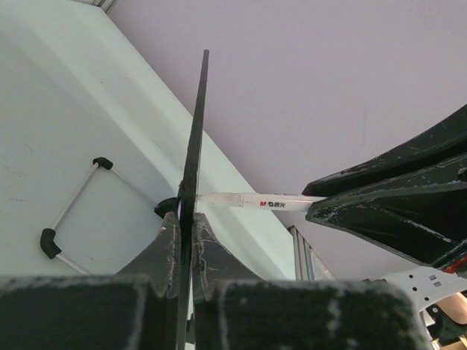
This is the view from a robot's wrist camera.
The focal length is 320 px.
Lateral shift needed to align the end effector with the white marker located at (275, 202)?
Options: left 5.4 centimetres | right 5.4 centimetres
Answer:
right 5.4 centimetres
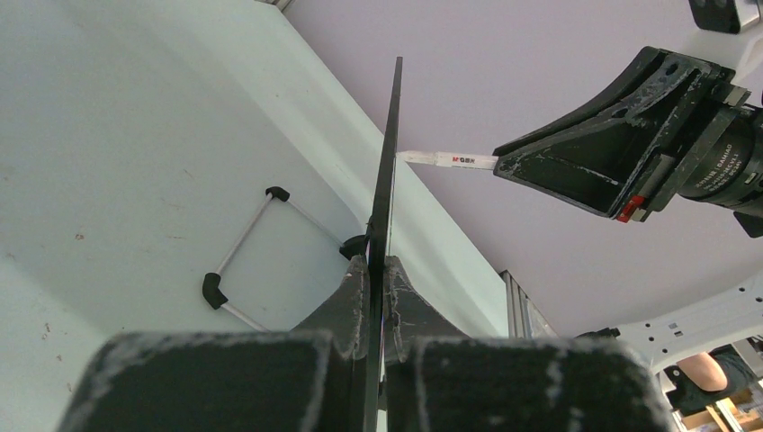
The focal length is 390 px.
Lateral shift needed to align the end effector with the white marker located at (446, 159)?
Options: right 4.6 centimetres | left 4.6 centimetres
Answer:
right 4.6 centimetres
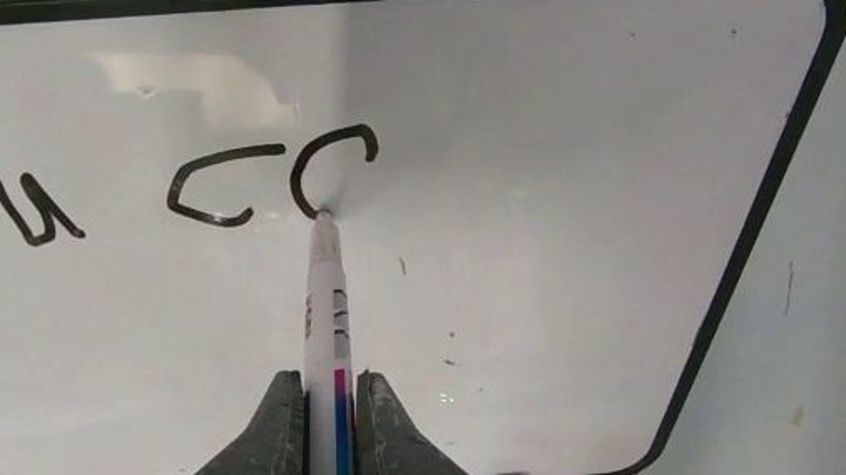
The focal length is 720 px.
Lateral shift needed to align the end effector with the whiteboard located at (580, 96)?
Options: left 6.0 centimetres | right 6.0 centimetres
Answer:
right 6.0 centimetres
